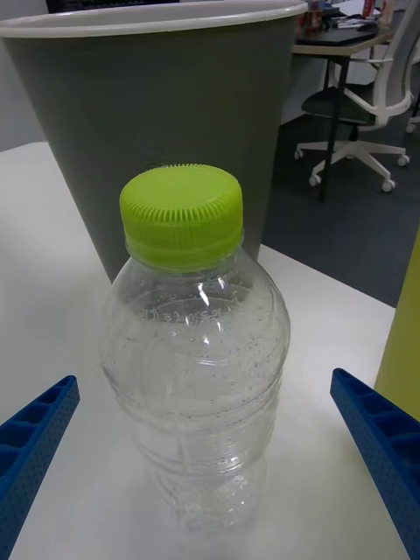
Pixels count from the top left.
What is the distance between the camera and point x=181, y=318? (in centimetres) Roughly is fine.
9
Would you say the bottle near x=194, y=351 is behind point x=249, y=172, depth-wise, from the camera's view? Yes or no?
No
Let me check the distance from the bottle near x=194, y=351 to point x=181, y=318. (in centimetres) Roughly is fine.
1
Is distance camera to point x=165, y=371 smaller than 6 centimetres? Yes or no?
No
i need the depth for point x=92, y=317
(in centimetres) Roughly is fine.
34
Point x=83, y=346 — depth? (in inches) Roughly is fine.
12
